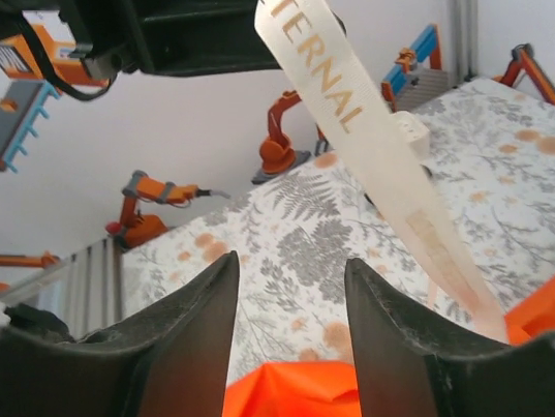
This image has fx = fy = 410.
The sheer ribbon at pixel (x=367, y=112): left or right of the hand?
A: right
B: left
A
Does the TCP fall short of the sheer ribbon at pixel (x=367, y=112) after 7cm along its heading?
A: No
B: Yes
A
